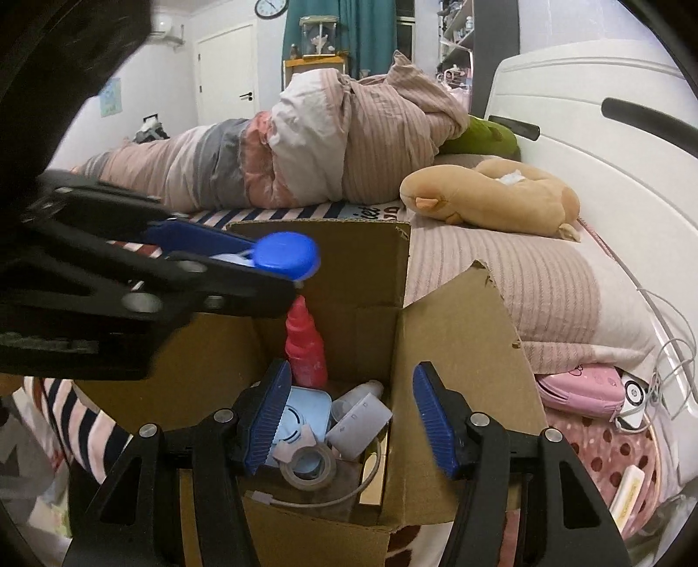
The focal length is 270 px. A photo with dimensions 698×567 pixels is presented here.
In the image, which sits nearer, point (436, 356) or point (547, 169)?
point (436, 356)

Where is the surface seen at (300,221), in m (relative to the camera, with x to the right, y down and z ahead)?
(-0.030, -0.049, 0.166)

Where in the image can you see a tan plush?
[488, 202]

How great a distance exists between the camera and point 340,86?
1.425 feet

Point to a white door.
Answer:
[224, 74]

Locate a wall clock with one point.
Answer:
(271,7)

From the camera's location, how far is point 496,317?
5.03 inches

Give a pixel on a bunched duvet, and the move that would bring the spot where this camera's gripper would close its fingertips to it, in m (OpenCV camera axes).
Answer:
(332, 144), offset (-0.034, -0.349, 0.356)

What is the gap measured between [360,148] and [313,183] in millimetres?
135

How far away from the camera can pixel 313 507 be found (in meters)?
0.159

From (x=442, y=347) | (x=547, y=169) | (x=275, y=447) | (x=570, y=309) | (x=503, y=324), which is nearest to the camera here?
(x=503, y=324)

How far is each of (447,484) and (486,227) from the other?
1.231 feet

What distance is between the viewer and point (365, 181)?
22.73 inches

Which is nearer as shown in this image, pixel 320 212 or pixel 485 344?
pixel 485 344

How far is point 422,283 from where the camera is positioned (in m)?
0.285

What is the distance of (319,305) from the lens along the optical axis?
209mm

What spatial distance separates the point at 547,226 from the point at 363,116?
41.5 centimetres

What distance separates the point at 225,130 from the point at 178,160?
0.148 m

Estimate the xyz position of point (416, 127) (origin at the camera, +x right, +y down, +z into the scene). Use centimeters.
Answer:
(14.5, -35.9, 47.1)

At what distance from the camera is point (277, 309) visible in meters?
0.107

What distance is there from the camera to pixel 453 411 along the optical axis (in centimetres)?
8.0
